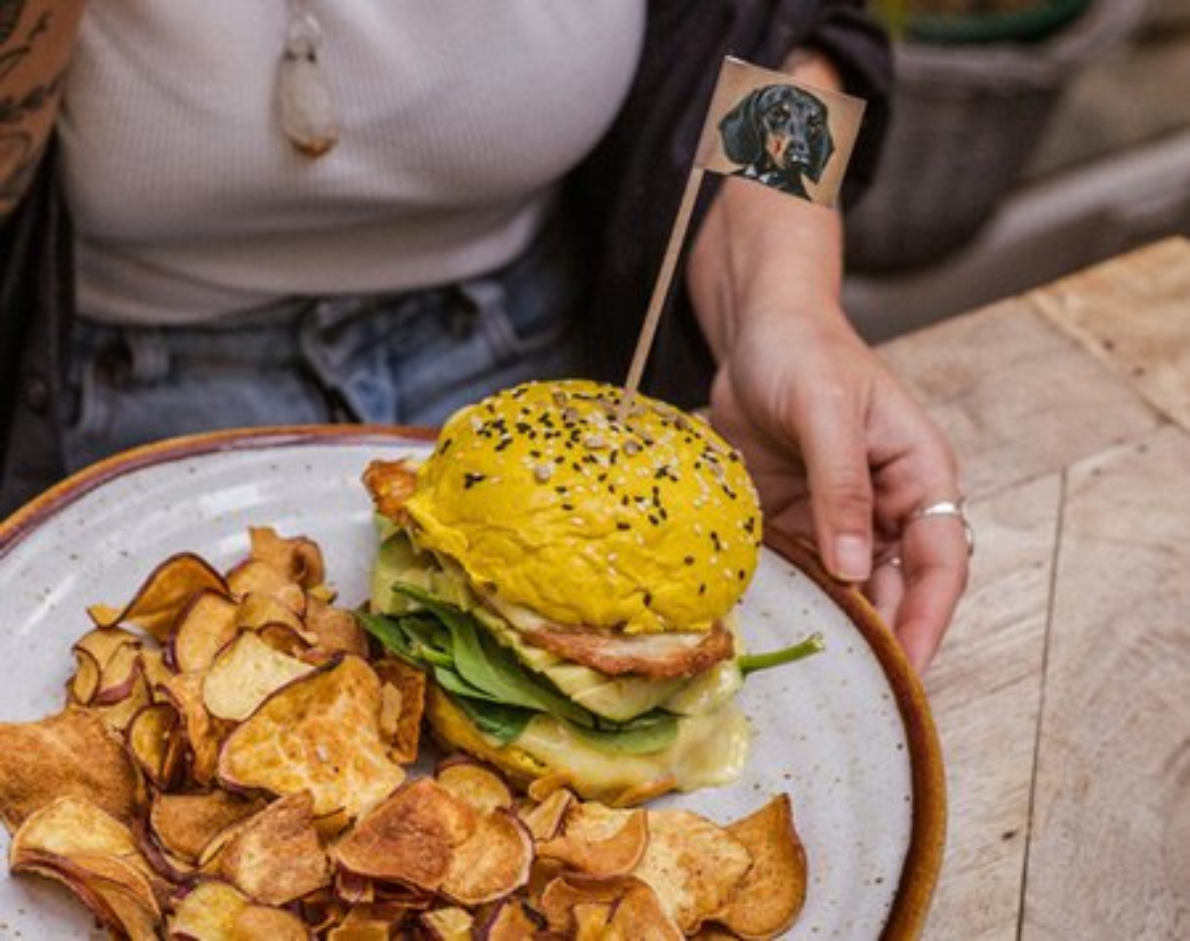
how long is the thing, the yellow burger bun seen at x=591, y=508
Roughly 0.099 m at its longest.

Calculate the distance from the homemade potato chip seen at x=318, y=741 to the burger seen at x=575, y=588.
Somewhere around 0.082 m.

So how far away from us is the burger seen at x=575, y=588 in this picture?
Somewhere near 0.675 m.

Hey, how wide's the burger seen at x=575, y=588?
Maybe 0.107 m.

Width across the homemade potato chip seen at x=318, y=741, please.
I'd estimate 0.044 m.

